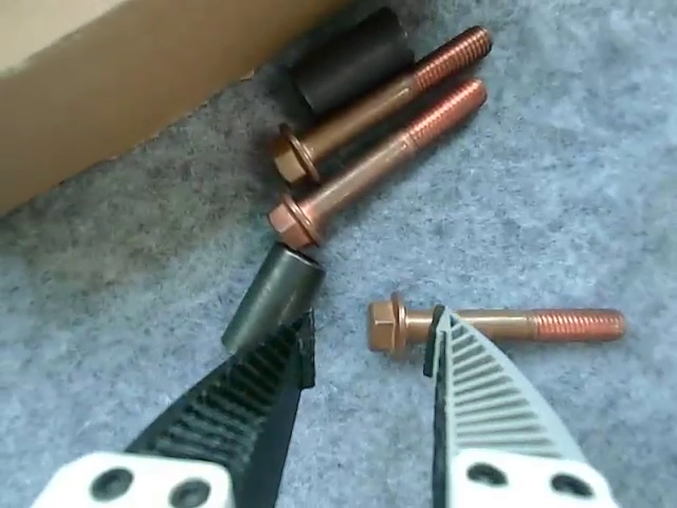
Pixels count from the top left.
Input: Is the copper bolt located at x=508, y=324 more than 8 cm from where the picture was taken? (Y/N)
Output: Y
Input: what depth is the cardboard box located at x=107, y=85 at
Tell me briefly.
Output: 11.1 cm, roughly.
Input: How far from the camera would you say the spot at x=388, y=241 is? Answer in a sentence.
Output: The spot at x=388, y=241 sits about 14.6 cm away.
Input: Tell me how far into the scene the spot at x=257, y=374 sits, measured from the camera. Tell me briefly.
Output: About 10.6 cm.
